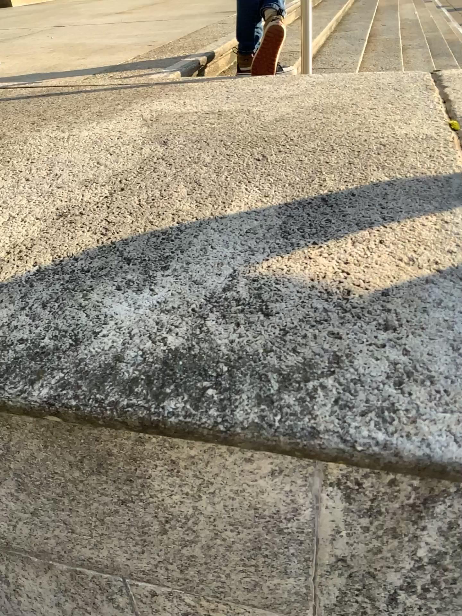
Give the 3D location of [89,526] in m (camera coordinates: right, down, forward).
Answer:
(-0.23, 0.36, 0.82)

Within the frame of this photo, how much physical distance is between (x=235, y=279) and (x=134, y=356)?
16 centimetres

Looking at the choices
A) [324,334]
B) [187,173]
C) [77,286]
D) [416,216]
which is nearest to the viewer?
[324,334]

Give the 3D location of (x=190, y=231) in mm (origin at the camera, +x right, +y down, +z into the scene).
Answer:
(-54, -95, 690)

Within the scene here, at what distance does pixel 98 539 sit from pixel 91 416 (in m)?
0.49

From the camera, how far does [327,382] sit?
45 cm

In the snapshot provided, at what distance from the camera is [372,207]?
0.71 metres

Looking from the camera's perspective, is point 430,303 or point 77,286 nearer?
point 430,303

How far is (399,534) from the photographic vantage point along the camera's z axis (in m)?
0.63

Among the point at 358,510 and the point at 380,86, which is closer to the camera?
the point at 358,510

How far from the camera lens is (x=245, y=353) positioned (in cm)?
49

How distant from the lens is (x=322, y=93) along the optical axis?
130cm

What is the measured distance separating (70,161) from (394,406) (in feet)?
2.60

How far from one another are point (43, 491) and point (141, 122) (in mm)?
799

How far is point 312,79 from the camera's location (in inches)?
59.0

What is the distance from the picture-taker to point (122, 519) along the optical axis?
2.56 feet

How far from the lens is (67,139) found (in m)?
1.10

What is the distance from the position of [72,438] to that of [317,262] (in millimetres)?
403

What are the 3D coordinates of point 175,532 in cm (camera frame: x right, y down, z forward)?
(-8, 34, 76)

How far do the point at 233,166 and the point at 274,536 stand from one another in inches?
22.9

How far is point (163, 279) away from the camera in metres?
0.61

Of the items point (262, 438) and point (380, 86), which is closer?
point (262, 438)

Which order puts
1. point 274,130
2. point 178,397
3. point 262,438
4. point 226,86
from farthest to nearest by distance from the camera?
1. point 226,86
2. point 274,130
3. point 178,397
4. point 262,438
